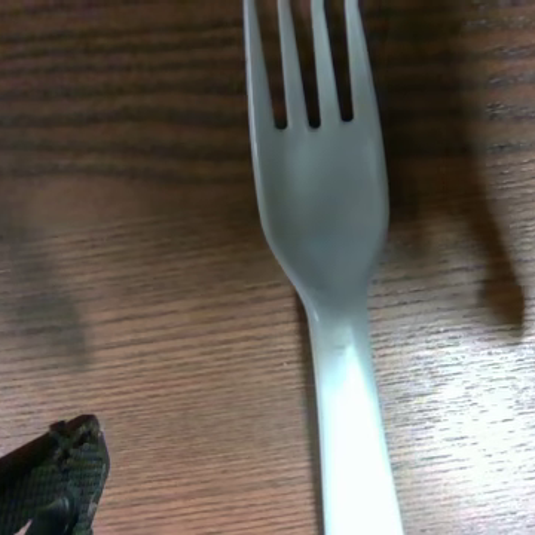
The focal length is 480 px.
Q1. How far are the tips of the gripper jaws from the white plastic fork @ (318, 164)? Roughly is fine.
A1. 2 inches, roughly.

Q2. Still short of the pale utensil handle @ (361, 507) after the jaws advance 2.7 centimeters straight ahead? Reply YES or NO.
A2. NO

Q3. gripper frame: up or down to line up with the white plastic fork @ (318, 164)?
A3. It's up in the gripper's frame.

